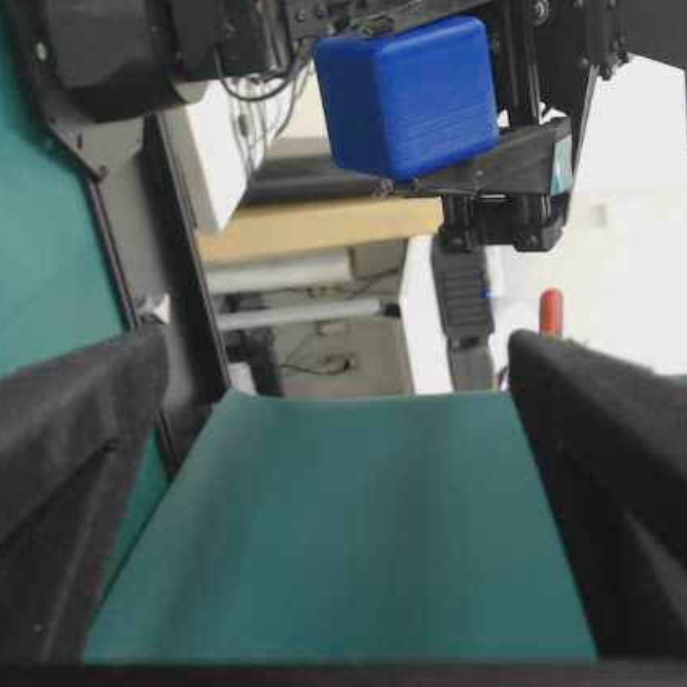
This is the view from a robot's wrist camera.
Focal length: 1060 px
the blue block physical width ... 50 mm
